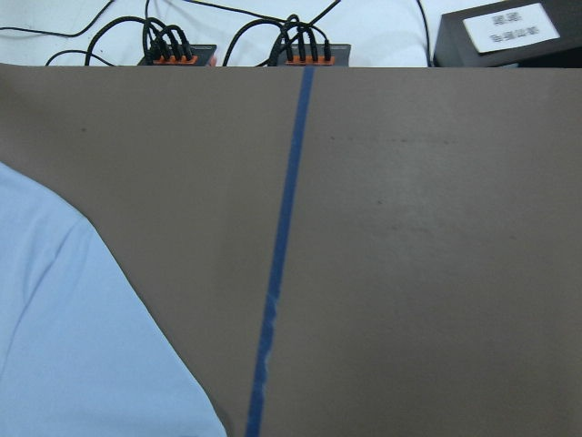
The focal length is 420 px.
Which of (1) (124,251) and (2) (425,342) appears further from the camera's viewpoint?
(1) (124,251)

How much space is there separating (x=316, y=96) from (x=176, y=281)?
20.8 cm

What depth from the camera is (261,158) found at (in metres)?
0.374

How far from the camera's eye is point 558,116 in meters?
0.348

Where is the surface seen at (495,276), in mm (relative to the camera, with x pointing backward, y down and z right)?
(-307, 43, 148)

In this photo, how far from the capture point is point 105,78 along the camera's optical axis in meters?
0.439

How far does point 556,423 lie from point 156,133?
39.0cm

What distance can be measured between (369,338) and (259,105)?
0.231 meters

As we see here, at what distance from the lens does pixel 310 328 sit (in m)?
0.311

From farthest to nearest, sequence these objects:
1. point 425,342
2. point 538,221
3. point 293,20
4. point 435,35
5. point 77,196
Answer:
point 435,35, point 293,20, point 77,196, point 538,221, point 425,342

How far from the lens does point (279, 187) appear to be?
1.183ft

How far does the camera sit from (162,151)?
0.393m

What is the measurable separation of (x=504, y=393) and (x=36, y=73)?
0.531m

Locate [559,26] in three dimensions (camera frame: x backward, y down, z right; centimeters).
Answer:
(-42.2, -19.2, 27.0)

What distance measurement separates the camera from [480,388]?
281 millimetres

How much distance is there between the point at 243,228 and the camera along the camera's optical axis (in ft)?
1.151

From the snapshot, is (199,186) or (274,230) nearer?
(274,230)

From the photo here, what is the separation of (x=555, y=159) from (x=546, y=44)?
15.8 centimetres

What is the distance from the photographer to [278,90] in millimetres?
400

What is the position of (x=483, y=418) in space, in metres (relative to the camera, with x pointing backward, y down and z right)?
(-0.273, 0.131, 0.125)

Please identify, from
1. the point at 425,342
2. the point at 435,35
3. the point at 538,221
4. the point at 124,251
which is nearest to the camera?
the point at 425,342

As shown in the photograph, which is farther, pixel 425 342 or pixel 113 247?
pixel 113 247

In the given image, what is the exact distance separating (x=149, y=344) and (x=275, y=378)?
10.3 cm
